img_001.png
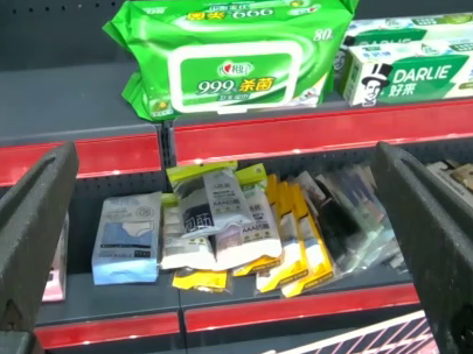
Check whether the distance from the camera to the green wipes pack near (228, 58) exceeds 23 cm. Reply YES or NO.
YES

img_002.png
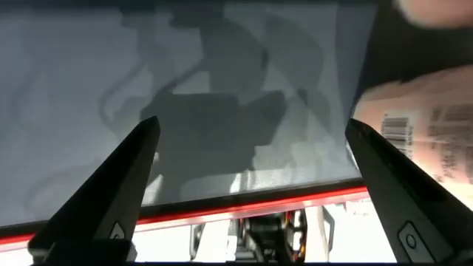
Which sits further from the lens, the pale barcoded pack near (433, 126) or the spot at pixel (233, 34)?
spot at pixel (233, 34)

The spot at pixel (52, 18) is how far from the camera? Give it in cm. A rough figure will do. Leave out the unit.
15

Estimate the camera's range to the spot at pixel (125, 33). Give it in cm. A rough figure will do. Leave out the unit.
16

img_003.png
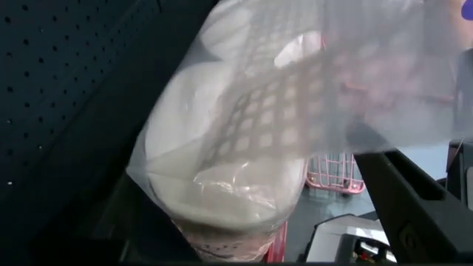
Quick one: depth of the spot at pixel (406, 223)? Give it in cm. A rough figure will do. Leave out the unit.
8

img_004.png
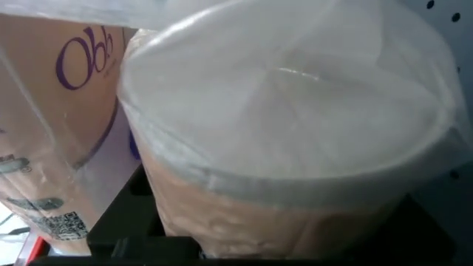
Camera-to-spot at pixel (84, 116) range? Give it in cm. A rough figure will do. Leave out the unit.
13

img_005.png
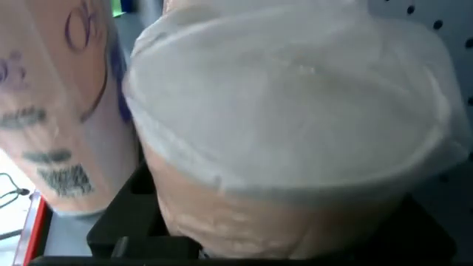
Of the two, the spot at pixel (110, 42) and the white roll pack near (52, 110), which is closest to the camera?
white roll pack near (52, 110)

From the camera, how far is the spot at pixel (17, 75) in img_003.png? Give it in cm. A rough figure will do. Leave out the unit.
28

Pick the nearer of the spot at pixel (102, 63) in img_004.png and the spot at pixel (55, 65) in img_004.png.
spot at pixel (55, 65) in img_004.png

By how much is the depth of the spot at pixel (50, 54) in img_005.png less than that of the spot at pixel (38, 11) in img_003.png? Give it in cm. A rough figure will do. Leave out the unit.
18

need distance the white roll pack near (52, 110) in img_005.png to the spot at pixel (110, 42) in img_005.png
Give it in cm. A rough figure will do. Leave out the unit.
6

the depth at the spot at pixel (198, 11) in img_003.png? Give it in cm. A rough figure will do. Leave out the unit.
52

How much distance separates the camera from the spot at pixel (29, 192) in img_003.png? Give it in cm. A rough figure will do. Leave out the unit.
29

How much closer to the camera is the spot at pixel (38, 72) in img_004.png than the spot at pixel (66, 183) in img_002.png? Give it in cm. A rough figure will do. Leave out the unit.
6

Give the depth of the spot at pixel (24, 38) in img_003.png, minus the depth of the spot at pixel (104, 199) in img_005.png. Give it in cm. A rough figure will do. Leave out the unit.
8

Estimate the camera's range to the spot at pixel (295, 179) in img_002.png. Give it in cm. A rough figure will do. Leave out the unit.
19

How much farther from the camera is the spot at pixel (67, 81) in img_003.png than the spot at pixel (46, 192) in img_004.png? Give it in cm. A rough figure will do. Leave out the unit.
20

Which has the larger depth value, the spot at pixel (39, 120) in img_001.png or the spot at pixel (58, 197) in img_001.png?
spot at pixel (39, 120) in img_001.png

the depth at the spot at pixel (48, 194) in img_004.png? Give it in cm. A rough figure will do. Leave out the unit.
13

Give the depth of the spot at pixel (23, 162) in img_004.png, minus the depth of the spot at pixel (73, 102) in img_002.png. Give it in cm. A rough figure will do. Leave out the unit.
-5

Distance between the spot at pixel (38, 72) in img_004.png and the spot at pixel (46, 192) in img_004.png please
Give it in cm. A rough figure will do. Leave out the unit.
7

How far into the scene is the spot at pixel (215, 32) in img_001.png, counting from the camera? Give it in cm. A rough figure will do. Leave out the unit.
31

